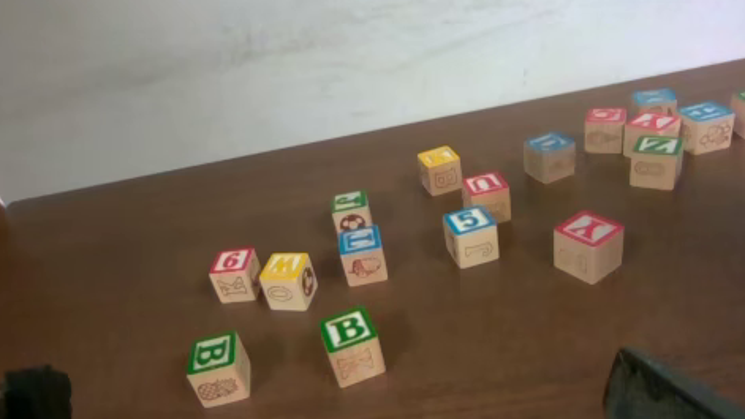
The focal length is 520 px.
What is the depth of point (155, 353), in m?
0.372
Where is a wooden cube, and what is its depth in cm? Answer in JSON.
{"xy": [217, 364], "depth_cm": 30.4}
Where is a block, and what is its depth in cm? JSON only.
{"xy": [586, 236], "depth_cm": 32.3}
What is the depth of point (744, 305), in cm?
28.9
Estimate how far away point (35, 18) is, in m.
0.584
